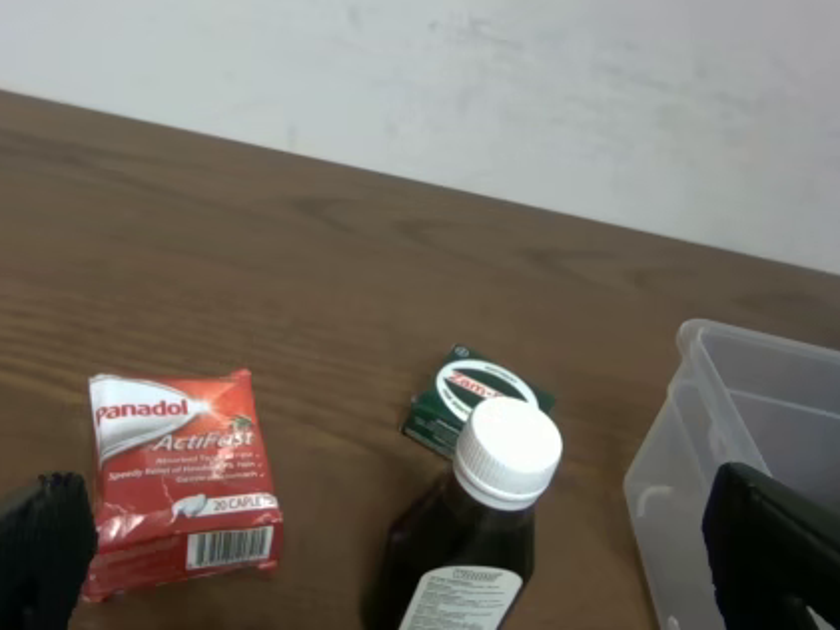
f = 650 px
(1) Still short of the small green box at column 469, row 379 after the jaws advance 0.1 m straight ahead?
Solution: yep
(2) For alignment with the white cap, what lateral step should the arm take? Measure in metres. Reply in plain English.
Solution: Close to 0.04 m to the right.
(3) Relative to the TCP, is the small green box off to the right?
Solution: yep
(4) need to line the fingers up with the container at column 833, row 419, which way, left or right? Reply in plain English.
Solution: Right, no doubt.
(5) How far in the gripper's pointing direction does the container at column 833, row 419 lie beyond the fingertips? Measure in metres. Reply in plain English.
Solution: Approx. 0.18 m.
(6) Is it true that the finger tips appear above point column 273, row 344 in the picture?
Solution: Nope.
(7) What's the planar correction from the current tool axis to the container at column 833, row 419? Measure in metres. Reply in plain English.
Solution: In the end effector's frame, pointing the fingers straight at the container at column 833, row 419 calls for a shift of 0.22 m to the right and 0.13 m down.
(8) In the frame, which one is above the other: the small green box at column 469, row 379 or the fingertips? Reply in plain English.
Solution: In the frame, the small green box at column 469, row 379 is above the fingertips.
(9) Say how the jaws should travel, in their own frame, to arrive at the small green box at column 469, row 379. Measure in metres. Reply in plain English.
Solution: Move 0.05 m to the right, 0.13 m down and 0.22 m forward.
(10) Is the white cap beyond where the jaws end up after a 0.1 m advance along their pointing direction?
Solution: nope
